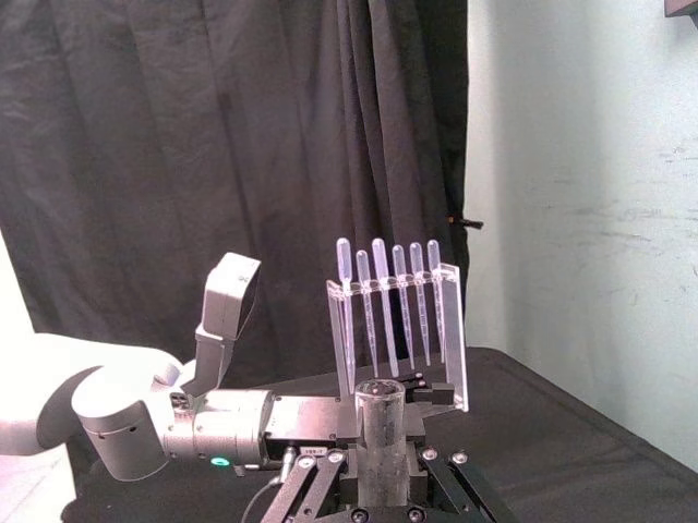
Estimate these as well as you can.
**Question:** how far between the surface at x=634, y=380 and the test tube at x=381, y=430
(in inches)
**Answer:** 33.0

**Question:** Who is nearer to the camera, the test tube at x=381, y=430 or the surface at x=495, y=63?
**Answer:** test tube at x=381, y=430

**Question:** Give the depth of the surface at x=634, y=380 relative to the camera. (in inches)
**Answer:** 31.1

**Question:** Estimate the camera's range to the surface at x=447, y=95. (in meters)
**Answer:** 1.054

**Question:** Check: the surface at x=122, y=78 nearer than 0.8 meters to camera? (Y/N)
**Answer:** N

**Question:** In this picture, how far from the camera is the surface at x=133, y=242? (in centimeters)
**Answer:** 116.2

